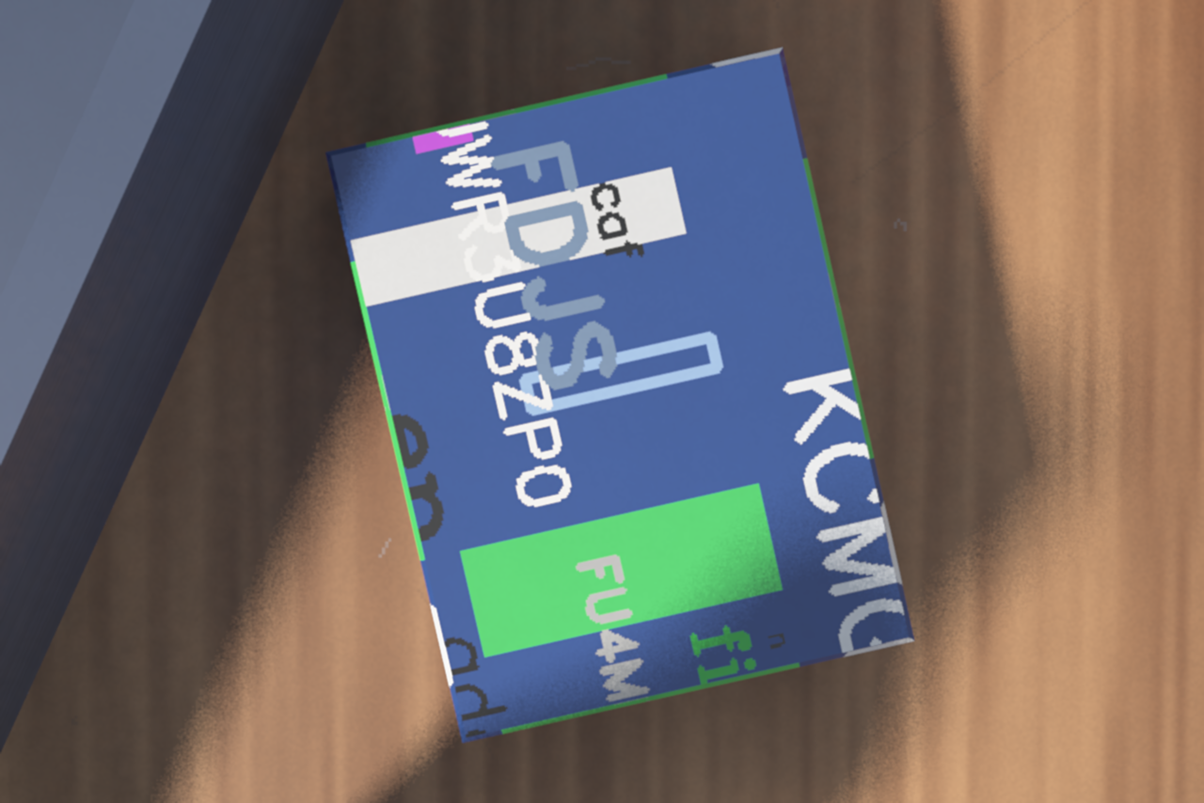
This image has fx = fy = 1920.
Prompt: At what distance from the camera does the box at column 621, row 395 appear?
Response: About 280 mm.

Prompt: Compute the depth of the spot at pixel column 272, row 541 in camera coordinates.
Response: About 308 mm.

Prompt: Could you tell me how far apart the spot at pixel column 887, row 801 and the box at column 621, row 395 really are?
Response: About 84 mm.

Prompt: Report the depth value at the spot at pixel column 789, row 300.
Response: About 280 mm.

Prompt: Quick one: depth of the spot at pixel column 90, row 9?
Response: About 302 mm.

